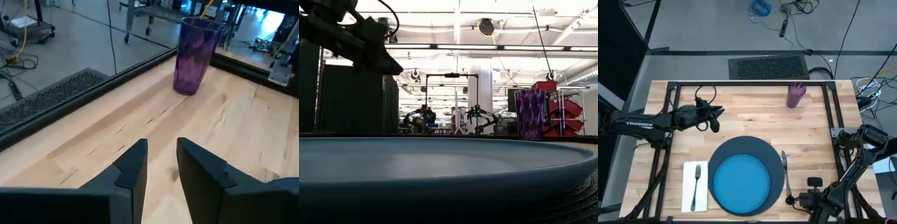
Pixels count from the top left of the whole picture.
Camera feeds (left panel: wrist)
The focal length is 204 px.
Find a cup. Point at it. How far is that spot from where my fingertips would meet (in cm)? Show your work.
Where the fingertips would meet: pixel (163, 149), depth ≈ 11.0 cm
Cup: pixel (194, 55), depth ≈ 42.1 cm
Forward = object depth − fingertip depth = 42.1 − 11.0 = 31.1 cm
Right of the fingertips ≈ 9.4 cm
Down from the fingertips ≈ -14.0 cm
Distance = √(forward² + right² + down²) = √(31.1² + 9.4² + (-14.0)²) = 35.4 cm
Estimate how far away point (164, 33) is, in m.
3.435
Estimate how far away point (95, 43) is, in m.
2.744
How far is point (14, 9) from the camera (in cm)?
314.5
